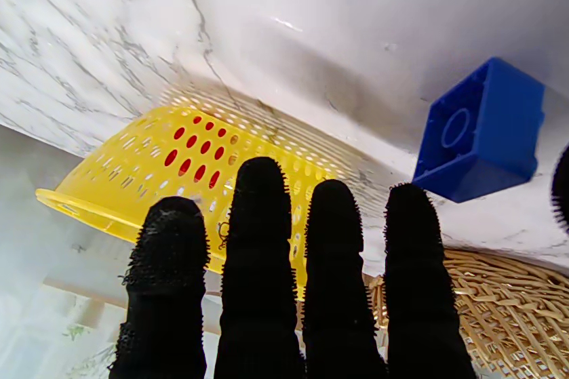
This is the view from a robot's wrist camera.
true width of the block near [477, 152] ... 3.6 centimetres
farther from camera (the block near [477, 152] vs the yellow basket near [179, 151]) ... The yellow basket
